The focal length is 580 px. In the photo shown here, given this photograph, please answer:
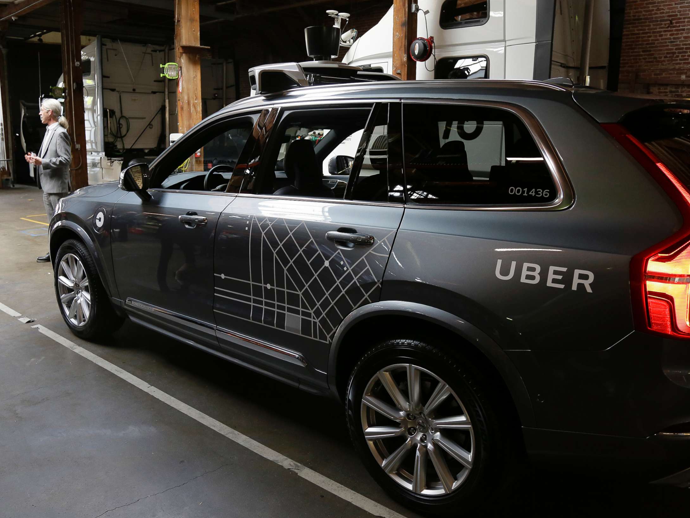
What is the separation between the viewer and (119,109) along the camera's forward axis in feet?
41.3

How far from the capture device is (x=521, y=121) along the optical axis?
208cm

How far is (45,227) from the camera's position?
9.69 metres

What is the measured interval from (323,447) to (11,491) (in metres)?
1.39

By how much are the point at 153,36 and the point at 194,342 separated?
17.0 meters

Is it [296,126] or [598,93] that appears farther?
[296,126]

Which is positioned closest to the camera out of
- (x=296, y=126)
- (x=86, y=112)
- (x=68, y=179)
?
(x=296, y=126)

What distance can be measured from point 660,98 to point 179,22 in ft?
26.2

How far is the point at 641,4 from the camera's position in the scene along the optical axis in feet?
37.1

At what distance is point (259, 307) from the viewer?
2.80 metres

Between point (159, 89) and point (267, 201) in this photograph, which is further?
point (159, 89)

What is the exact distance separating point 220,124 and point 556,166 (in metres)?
1.95

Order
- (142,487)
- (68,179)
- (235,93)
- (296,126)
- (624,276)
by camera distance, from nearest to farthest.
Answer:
(624,276), (142,487), (296,126), (68,179), (235,93)

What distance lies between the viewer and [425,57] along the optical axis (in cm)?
649

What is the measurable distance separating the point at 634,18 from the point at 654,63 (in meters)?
0.98

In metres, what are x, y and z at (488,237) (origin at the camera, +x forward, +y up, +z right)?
(2.01, 0.07, 0.49)

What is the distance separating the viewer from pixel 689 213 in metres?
1.74

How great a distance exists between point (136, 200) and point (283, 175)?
1139mm

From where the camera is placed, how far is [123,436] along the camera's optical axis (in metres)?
2.92

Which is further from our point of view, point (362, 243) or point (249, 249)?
point (249, 249)

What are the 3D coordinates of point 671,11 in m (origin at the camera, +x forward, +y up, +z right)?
(10.97, 4.59, 6.05)

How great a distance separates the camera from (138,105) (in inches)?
505

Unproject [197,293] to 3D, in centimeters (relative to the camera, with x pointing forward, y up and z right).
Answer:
(313, -19, -80)
